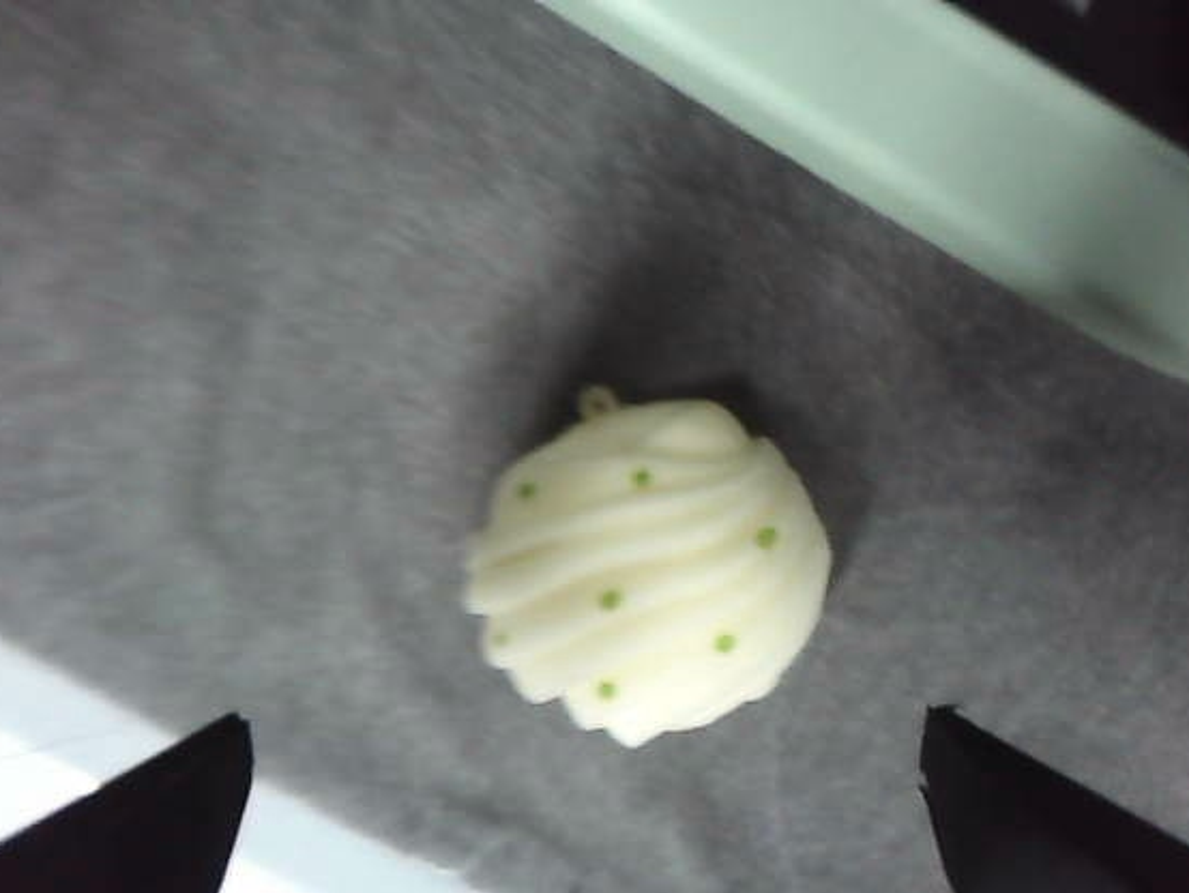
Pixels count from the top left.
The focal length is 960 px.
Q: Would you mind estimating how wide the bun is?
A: 0.054 meters
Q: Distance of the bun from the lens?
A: 0.143 meters
